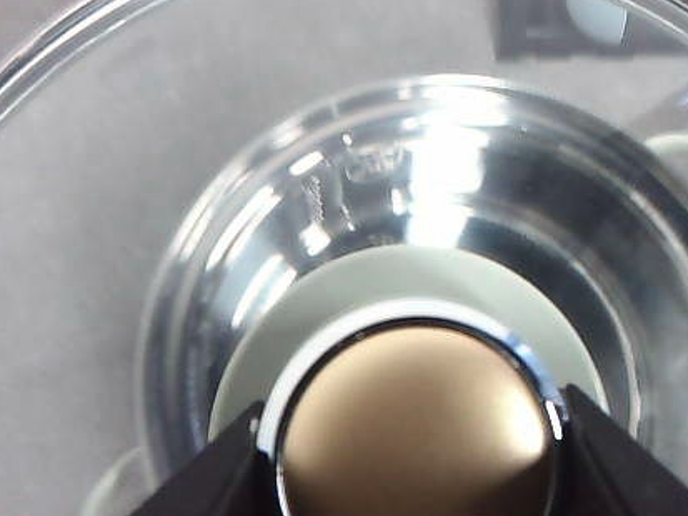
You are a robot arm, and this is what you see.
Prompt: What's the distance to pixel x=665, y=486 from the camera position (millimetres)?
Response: 83 mm

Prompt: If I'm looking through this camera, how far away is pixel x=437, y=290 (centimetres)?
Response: 12.8 cm

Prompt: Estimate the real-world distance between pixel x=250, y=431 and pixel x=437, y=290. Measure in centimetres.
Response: 3.9 cm

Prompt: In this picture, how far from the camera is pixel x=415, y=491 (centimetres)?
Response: 10.3 cm

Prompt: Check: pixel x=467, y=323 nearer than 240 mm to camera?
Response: yes

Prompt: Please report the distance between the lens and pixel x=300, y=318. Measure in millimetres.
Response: 132 mm

